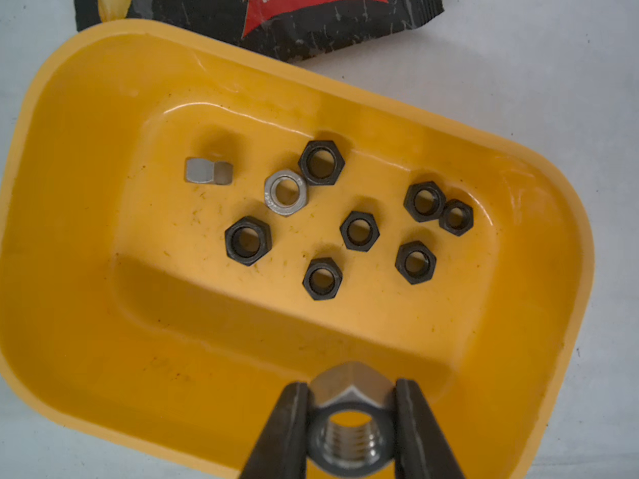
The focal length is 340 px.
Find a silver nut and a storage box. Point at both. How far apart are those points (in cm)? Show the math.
Silver nut: at (350, 433), depth ≈ 9.0 cm
Storage box: at (59, 324), depth ≈ 16.9 cm
Offset in the image plane ≈ 14.4 cm
Depth offset = 16.9 - 9.0 = 7.9 cm
Straight-line distance = sqrt(offset in the image plane^2 + depth offset^2) = sqrt(14.4^2 + 7.9^2) = 16.4 cm
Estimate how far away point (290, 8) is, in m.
0.190
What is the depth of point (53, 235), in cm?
16.3
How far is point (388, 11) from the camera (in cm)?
19.0
